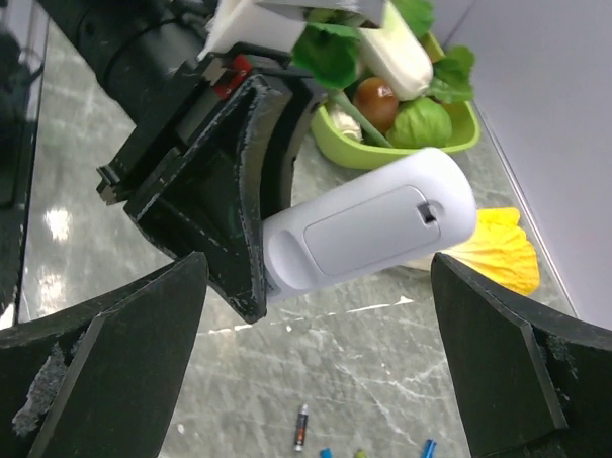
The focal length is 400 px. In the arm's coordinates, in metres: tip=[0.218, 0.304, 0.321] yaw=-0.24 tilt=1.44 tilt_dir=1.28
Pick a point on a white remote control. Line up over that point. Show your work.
White remote control: pixel (408, 209)
Where the gripper would land: (217, 386)
Error right in the image: about 0.038 m
Error up in the image: about 0.029 m
Image right, in the arm's axes = (cos(yaw), sin(yaw)) = (cos(-0.24), sin(-0.24)) = (0.971, -0.238)
Image up, in the arm's axes = (-sin(yaw), cos(yaw)) = (0.238, 0.971)
Move = error right * image right + error up * image up = 0.038 * (0.971, -0.238) + 0.029 * (0.238, 0.971) = (0.044, 0.019) m
Goal = tip + move = (0.218, 0.304) + (0.044, 0.019) = (0.262, 0.323) m
Distance to move = sqrt(0.044^2 + 0.019^2) = 0.048 m
Lined up before the move (within 0.02 m)? 0.048 >= 0.02, so no
